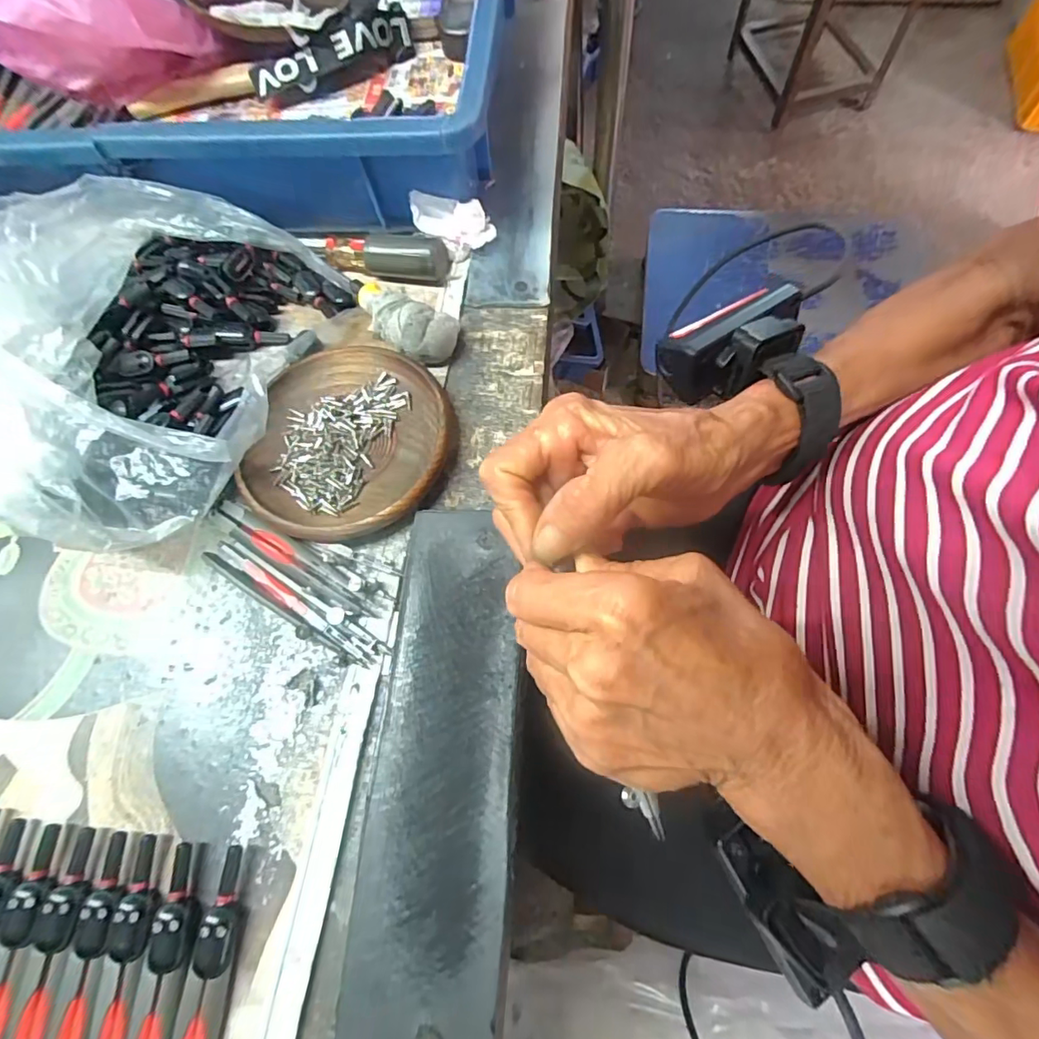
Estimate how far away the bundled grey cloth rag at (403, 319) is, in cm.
31.4
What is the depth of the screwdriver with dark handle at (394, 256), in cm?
33.4
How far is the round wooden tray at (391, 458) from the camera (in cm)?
29.1
